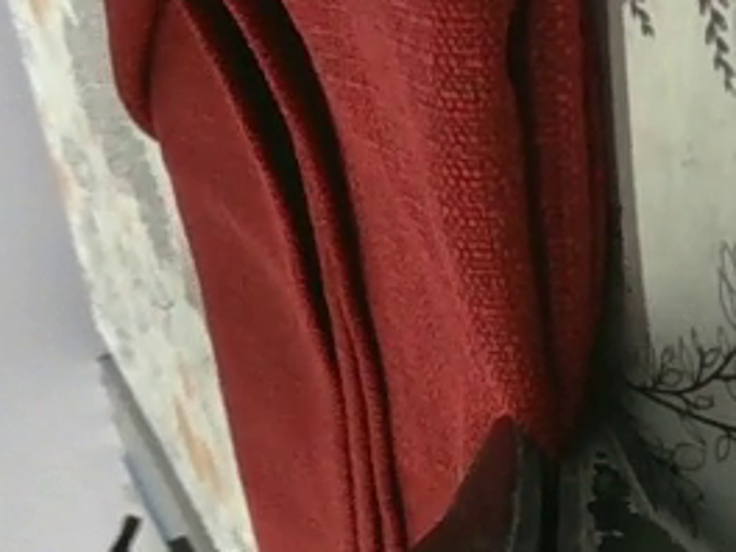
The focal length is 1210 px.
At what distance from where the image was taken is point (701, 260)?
0.115 meters

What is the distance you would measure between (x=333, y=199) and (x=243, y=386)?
0.102 m

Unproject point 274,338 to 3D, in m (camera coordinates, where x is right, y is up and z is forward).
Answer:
(-0.018, -0.013, 0.249)

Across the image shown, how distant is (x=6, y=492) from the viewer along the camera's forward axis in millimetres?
827

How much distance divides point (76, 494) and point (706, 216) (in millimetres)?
785

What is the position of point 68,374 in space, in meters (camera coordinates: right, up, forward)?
(-0.188, -0.064, 0.816)

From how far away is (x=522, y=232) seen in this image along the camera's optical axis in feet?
0.425

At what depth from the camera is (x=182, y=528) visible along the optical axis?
64.9cm

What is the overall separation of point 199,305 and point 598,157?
0.283 meters

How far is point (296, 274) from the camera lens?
209 mm

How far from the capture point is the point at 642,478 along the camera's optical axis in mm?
140

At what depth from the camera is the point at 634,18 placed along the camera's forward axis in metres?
0.114

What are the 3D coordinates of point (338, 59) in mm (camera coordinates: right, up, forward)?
(-3, 28, 162)

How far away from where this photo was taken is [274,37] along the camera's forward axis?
7.26 inches

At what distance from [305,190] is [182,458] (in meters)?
0.380

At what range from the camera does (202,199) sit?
263mm
